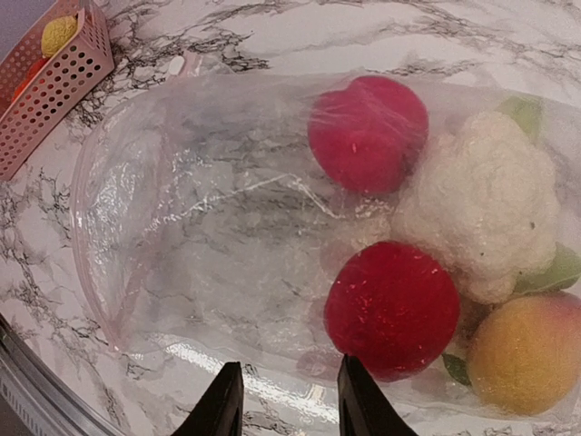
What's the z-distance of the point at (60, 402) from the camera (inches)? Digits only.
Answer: 9.8
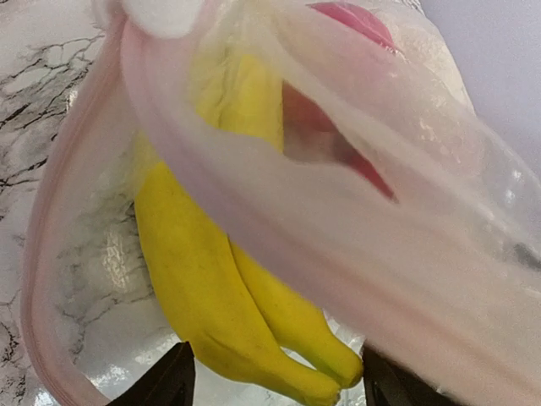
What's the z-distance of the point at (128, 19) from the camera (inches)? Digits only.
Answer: 4.6
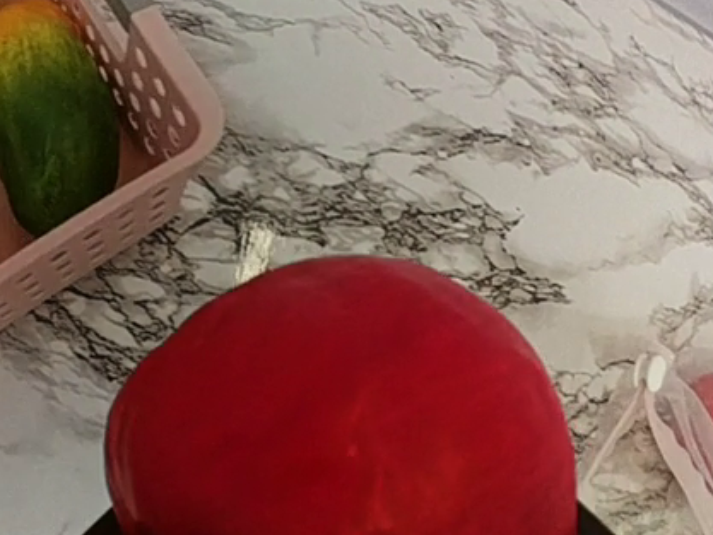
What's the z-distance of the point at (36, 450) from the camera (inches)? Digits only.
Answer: 8.3
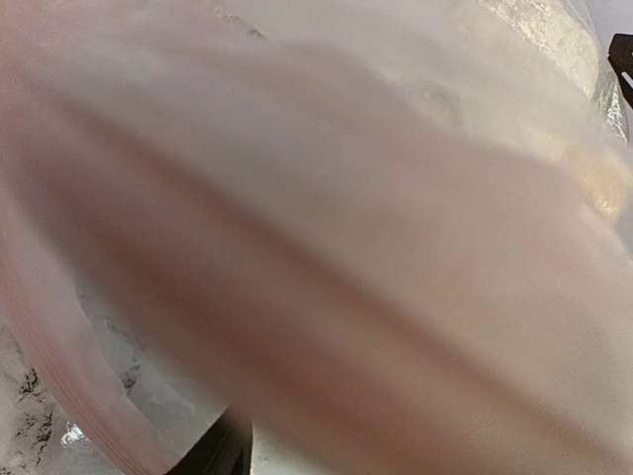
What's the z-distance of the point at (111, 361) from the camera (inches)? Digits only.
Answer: 3.6
